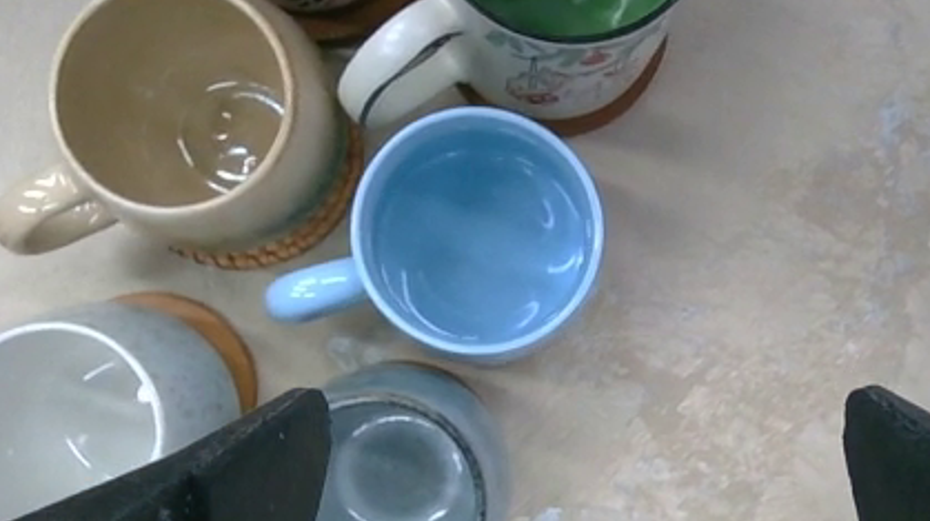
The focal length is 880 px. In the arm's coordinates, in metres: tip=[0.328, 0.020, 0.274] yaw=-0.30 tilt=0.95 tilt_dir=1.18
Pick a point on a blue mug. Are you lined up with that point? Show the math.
Blue mug: pixel (476, 216)
Spot straight below the gripper: (527, 374)
Error right in the image ≈ -0.023 m
Error up in the image ≈ 0.071 m
Image right, in the arm's axes = (cos(yaw), sin(yaw)) = (cos(-0.30), sin(-0.30)) = (0.955, -0.296)
Image up, in the arm's axes = (-sin(yaw), cos(yaw)) = (0.296, 0.955)
Move = error right · image right + error up · image up = -0.023 · (0.955, -0.296) + 0.071 · (0.296, 0.955) = (-0.001, 0.075) m
Goal = tip + move = (0.328, 0.020) + (-0.001, 0.075) = (0.327, 0.095) m
Length of the move = √((-0.001)² + 0.075²) = 0.075 m
Lined up (within 0.02 m)? 0.075 ≥ 0.02, so no
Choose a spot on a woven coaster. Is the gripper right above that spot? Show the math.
Woven coaster: pixel (322, 220)
Spot straight below the gripper: (527, 374)
Error right in the image ≈ -0.089 m
Error up in the image ≈ 0.067 m
Image right, in the arm's axes = (cos(yaw), sin(yaw)) = (cos(-0.30), sin(-0.30)) = (0.955, -0.296)
Image up, in the arm's axes = (-sin(yaw), cos(yaw)) = (0.296, 0.955)
Move = error right · image right + error up · image up = -0.089 · (0.955, -0.296) + 0.067 · (0.296, 0.955) = (-0.065, 0.090) m
Goal = tip + move = (0.328, 0.020) + (-0.065, 0.090) = (0.263, 0.110) m
Length of the move = √((-0.065)² + 0.090²) = 0.111 m
Lined up (within 0.02 m)? 0.111 ≥ 0.02, so no
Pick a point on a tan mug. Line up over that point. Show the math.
Tan mug: pixel (200, 134)
Spot straight below the gripper: (527, 374)
Error right in the image ≈ -0.140 m
Error up in the image ≈ 0.104 m
Image right, in the arm's axes = (cos(yaw), sin(yaw)) = (cos(-0.30), sin(-0.30)) = (0.955, -0.296)
Image up, in the arm's axes = (-sin(yaw), cos(yaw)) = (0.296, 0.955)
Move = error right · image right + error up · image up = -0.140 · (0.955, -0.296) + 0.104 · (0.296, 0.955) = (-0.103, 0.141) m
Goal = tip + move = (0.328, 0.020) + (-0.103, 0.141) = (0.225, 0.161) m
Length of the move = √((-0.103)² + 0.141²) = 0.175 m
Already lined up (within 0.02 m)? 0.175 ≥ 0.02, so no
